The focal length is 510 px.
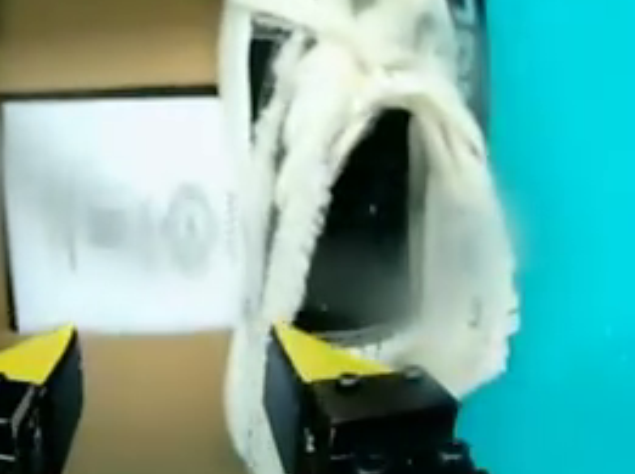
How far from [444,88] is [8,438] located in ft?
0.475

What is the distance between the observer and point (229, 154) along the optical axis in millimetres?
222

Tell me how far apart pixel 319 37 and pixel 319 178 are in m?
0.048

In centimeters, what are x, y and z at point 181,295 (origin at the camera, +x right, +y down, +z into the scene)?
(-6.2, 2.8, 23.4)

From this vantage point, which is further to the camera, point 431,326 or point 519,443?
point 519,443

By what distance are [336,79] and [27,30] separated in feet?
0.463

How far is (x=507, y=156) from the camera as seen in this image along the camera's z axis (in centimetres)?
21.5

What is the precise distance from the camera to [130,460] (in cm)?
24.7

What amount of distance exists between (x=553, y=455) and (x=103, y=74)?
25.4 centimetres

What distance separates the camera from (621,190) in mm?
159

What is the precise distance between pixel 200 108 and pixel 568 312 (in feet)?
0.581

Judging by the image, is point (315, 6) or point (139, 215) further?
point (139, 215)

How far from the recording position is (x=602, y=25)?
0.154 meters

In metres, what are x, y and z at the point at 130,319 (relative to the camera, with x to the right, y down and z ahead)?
(-0.086, 0.041, 0.231)

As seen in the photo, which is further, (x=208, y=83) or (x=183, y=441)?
(x=183, y=441)

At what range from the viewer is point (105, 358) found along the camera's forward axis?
0.759 feet

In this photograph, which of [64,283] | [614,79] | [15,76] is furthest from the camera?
[64,283]

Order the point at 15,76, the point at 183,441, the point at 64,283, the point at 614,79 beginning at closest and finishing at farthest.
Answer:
the point at 614,79
the point at 15,76
the point at 64,283
the point at 183,441

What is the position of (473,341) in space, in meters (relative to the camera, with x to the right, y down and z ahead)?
(0.052, 0.035, 0.161)

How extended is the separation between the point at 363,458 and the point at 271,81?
12.6 centimetres

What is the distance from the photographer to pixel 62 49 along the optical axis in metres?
0.192

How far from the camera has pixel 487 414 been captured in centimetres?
23.2

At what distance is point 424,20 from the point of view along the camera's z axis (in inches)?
6.46
